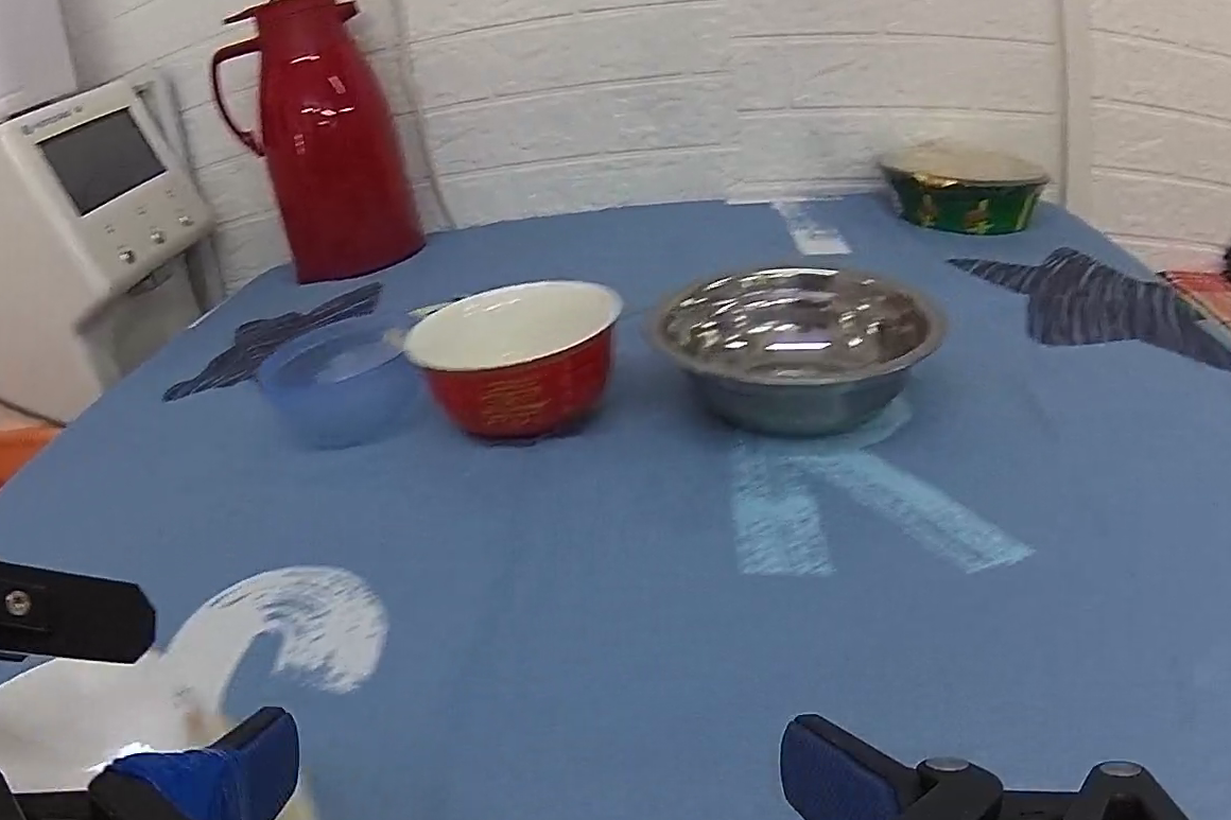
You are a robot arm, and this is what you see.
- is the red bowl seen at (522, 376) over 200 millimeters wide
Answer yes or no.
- No.
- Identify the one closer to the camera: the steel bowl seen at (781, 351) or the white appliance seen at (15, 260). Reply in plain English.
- In the comparison between the steel bowl seen at (781, 351) and the white appliance seen at (15, 260), the closer to the camera is the steel bowl.
